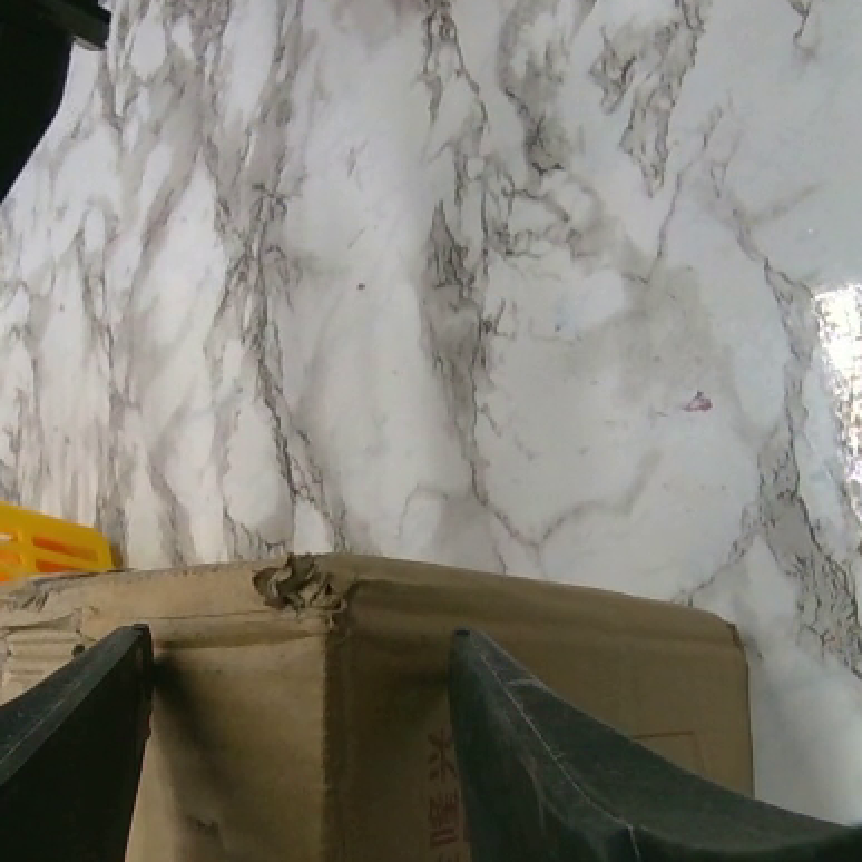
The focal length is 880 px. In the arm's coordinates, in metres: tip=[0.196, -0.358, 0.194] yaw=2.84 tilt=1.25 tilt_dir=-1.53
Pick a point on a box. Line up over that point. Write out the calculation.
Box: pixel (353, 796)
Where the gripper would land: (298, 648)
Offset right in the image: about 0.019 m
Offset up in the image: about -0.023 m
Image right, in the arm's axes = (cos(yaw), sin(yaw)) = (cos(2.84), sin(2.84)) = (-0.955, 0.297)
Image up, in the arm's axes = (-sin(yaw), cos(yaw)) = (-0.297, -0.955)
Move = offset right * image right + offset up * image up = 0.019 * (-0.955, 0.297) + (-0.023) * (-0.297, -0.955) = (-0.011, 0.028) m
Goal = tip + move = (0.196, -0.358) + (-0.011, 0.028) = (0.185, -0.330) m
Length of the move = sqrt((-0.011)^2 + 0.028^2) = 0.030 m
Lined up already (within 0.02 m)? 0.030 >= 0.02, so no
